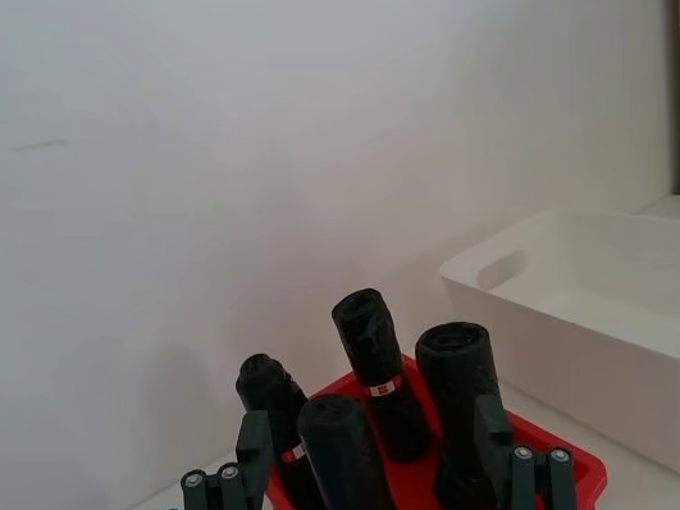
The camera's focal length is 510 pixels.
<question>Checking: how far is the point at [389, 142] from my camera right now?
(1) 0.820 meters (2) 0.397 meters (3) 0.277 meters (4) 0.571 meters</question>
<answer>4</answer>
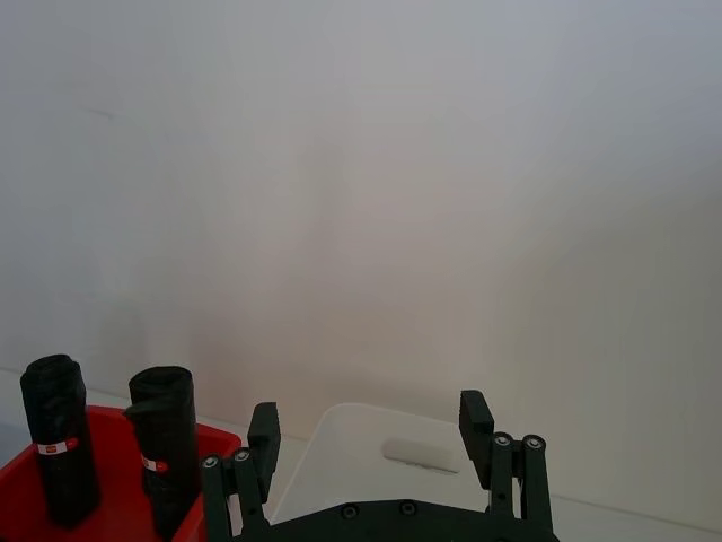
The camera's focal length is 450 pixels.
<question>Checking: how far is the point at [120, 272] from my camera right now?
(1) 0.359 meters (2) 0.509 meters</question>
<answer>2</answer>
